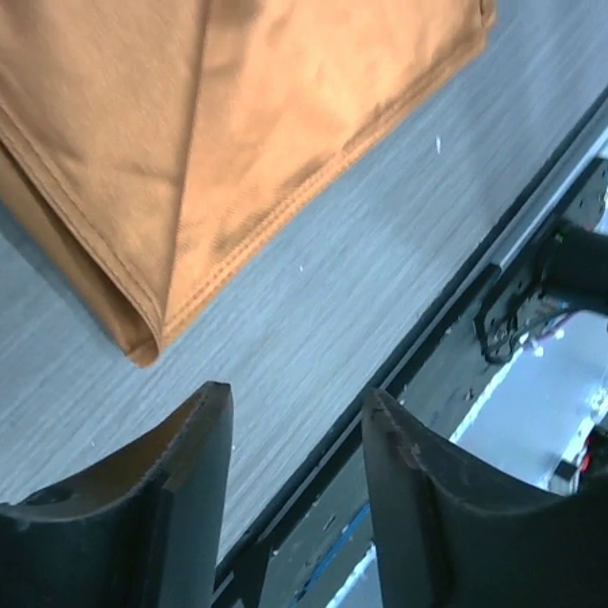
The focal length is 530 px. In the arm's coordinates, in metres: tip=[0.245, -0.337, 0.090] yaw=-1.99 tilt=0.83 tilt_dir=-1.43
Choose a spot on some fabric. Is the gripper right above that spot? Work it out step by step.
Fabric: pixel (153, 135)
Where the gripper would land: (169, 316)
Offset right in the image ≈ 0.005 m (measured in the arm's xy plane; from this camera angle, the point appears left of the landing spot)
Offset up in the image ≈ 0.061 m
Image right, in the arm's axes = (cos(yaw), sin(yaw)) = (cos(-1.99), sin(-1.99)) = (-0.407, -0.913)
Image up, in the arm's axes = (-sin(yaw), cos(yaw)) = (0.913, -0.407)
Move = offset right × image right + offset up × image up = 0.005 × (-0.407, -0.913) + 0.061 × (0.913, -0.407) = (0.054, -0.029) m
New position = tip + move = (0.245, -0.337) + (0.054, -0.029) = (0.299, -0.366) m
Distance to move = √(0.054² + (-0.029)²) = 0.061 m
Lined up (within 0.02 m)? 0.061 ≥ 0.02, so no
